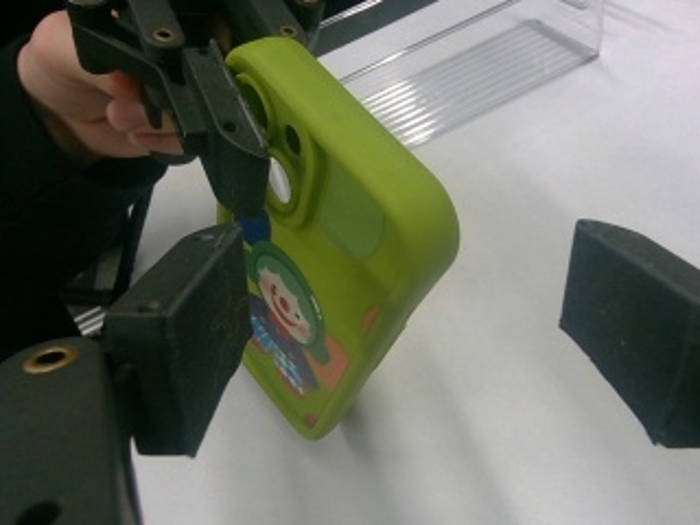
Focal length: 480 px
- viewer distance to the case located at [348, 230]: 11 cm
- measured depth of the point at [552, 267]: 25 cm
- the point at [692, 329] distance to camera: 7 cm
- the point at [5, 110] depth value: 24 cm
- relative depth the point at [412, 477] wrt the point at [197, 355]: 13 cm
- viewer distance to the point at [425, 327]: 25 cm
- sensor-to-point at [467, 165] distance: 32 cm
